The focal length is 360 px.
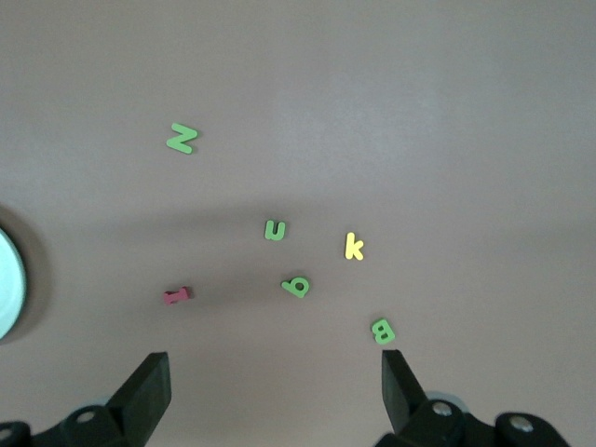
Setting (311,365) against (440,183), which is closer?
(440,183)

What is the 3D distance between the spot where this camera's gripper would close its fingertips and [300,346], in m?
0.332

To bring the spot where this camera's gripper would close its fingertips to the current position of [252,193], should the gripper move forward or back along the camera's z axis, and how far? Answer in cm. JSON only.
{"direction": "forward", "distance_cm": 28.6}

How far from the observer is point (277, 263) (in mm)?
463

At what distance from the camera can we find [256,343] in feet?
1.569

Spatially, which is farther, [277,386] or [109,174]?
[277,386]

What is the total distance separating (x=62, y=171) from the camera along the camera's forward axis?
44.6cm

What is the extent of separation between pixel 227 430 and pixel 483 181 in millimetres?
477

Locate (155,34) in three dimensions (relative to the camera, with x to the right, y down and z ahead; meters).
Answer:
(-0.172, -0.225, 0.423)

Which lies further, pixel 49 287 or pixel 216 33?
pixel 49 287

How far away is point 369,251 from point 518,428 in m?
0.370

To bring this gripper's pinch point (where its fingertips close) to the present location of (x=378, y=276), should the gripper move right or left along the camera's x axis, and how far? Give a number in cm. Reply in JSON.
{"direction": "right", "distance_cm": 11.2}

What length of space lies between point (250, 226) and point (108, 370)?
0.278 meters

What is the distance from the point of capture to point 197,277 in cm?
46.6

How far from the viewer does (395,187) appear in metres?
0.449

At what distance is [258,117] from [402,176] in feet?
0.628

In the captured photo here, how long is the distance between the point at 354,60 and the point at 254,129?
144 millimetres

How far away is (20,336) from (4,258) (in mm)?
108

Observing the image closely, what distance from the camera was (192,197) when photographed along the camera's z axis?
1.479 ft

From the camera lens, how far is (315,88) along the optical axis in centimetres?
43.2

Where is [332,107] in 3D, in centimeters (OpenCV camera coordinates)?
(4.0, -14.2, 43.5)

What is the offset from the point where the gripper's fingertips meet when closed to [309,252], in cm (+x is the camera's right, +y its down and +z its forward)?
(2.3, -2.4, 29.7)

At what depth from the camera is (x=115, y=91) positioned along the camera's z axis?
1.419 ft

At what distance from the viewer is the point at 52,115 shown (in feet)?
1.432

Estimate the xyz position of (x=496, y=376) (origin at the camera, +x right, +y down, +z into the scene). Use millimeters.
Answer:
(267, 206, 485)
